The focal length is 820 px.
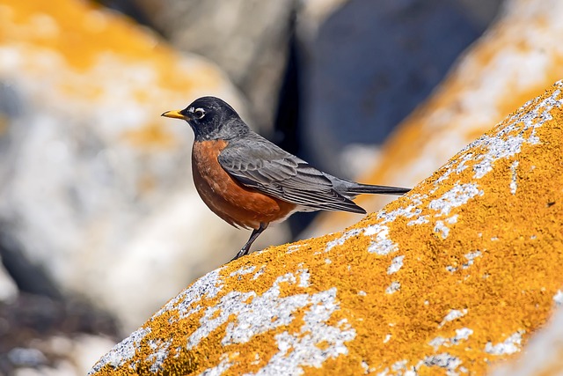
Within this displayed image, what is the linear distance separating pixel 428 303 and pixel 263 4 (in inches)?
532

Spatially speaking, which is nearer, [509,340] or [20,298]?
[509,340]

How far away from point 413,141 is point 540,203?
30.9 feet

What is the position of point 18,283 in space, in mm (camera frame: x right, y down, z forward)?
(-4694, 1708, 14625)

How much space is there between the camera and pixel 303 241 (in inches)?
191

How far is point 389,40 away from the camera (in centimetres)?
1527

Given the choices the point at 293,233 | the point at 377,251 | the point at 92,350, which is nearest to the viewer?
the point at 377,251

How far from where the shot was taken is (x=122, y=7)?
1662 cm

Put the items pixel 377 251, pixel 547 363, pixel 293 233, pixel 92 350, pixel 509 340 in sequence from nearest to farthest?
pixel 547 363, pixel 509 340, pixel 377 251, pixel 92 350, pixel 293 233

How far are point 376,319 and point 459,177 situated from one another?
3.72 feet

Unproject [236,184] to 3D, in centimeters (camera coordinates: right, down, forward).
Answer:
(-43, -3, 781)

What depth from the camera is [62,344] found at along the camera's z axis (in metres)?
12.9

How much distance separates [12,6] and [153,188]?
15.5 feet

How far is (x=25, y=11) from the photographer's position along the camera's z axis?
1609 cm

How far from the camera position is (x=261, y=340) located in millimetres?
3945

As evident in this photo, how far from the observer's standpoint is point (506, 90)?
1240 cm

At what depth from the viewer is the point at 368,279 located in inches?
159

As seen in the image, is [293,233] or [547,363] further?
[293,233]

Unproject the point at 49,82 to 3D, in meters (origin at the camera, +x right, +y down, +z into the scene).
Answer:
(-4.23, -1.93, 14.99)

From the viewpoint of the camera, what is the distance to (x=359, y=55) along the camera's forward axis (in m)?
15.4

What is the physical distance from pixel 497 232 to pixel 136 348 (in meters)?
2.05

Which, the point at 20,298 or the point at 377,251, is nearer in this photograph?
the point at 377,251

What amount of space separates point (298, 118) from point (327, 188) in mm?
9166
